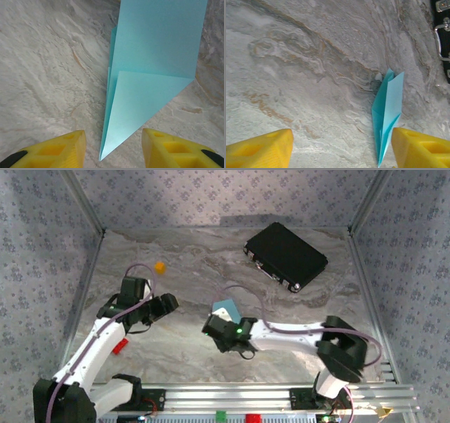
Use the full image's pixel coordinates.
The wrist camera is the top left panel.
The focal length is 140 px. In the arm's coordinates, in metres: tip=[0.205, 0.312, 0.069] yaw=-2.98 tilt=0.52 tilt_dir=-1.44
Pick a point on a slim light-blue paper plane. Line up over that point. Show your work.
Slim light-blue paper plane: at (154, 70)
Where the gripper would land: (113, 124)
Offset right in the image ≈ 0.043 m
Offset up in the image ≈ 0.053 m
Image right, in the arm's axes = (cos(yaw), sin(yaw)) = (cos(-2.98), sin(-2.98)) = (-0.987, -0.161)
Image up, in the arm's axes = (-sin(yaw), cos(yaw)) = (0.161, -0.987)
Move = offset right × image right + offset up × image up = 0.043 × (-0.987, -0.161) + 0.053 × (0.161, -0.987) = (-0.034, -0.059) m
New position = tip + move = (0.205, 0.312) + (-0.034, -0.059) = (0.171, 0.253) m
Distance to move = √((-0.034)² + (-0.059)²) = 0.068 m
Lined up already (within 0.02 m)? 0.068 ≥ 0.02, so no
